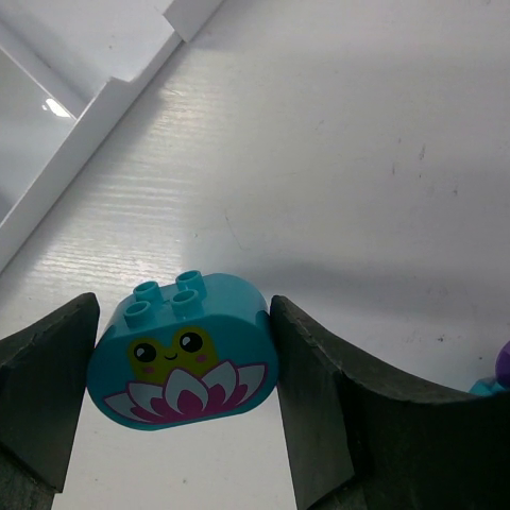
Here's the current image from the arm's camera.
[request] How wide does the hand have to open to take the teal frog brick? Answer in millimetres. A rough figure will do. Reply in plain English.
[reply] Maybe 56 mm.
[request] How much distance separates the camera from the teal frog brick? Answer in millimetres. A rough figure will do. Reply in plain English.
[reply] Roughly 126 mm.
